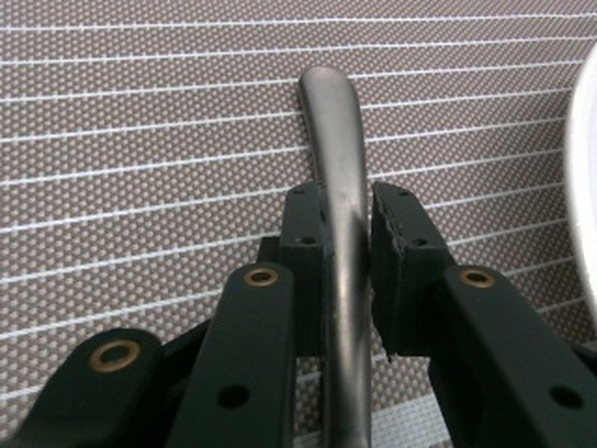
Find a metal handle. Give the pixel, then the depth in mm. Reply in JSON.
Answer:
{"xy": [336, 131], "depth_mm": 109}

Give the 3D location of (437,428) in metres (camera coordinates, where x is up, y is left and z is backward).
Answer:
(-0.052, -0.035, -0.100)

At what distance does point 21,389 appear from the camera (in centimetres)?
9.0

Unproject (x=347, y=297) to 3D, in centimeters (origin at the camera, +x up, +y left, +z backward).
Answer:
(-1.7, -1.2, -9.4)

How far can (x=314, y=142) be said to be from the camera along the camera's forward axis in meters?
0.113

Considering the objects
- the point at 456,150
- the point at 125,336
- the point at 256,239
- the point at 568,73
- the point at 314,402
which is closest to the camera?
the point at 125,336

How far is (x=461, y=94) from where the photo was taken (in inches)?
5.61

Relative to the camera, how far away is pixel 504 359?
5.3cm

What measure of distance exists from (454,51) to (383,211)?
0.315 ft

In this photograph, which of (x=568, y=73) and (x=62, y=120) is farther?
(x=568, y=73)

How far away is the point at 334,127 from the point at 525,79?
0.093m

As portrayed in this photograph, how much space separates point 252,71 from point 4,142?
0.072 meters

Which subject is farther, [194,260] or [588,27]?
[588,27]

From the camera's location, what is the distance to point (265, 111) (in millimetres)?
127

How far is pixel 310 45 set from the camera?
0.140 m

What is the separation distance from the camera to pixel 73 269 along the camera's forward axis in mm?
101

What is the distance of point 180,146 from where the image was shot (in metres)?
0.118
